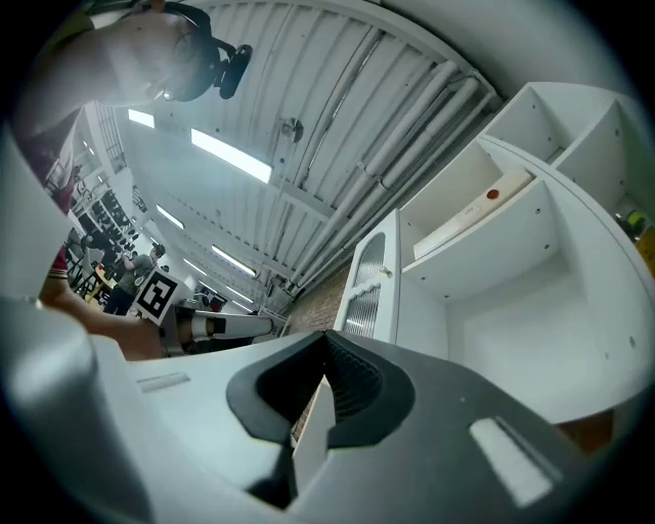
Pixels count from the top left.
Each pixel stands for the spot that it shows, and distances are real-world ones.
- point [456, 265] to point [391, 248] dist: 8 inches
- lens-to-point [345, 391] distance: 3 inches
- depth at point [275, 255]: 122 inches
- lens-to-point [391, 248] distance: 19 inches
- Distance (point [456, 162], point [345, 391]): 26 inches
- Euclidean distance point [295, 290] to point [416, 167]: 113 inches
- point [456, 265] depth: 13 inches
